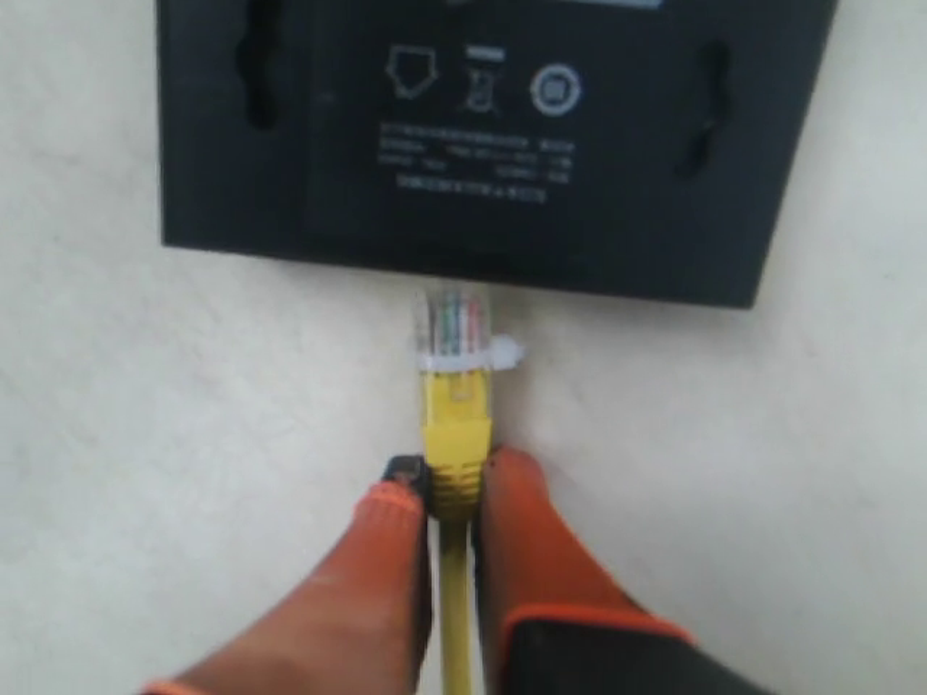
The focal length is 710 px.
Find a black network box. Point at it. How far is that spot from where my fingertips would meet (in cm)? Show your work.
Where the fingertips would meet: pixel (458, 506), depth ≈ 12.0 cm
Black network box: pixel (493, 131), depth ≈ 9.2 cm
Forward = object depth − fingertip depth = 9.2 − 12.0 = -2.8 cm
Right of the fingertips ≈ 0.5 cm
Down from the fingertips ≈ -5.6 cm
Total distance = √(forward² + right² + down²) = √((-2.8)² + 0.5² + (-5.6)²) = 6.3 cm
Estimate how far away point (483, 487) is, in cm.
10.9
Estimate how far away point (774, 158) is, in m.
0.09
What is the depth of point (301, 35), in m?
0.09
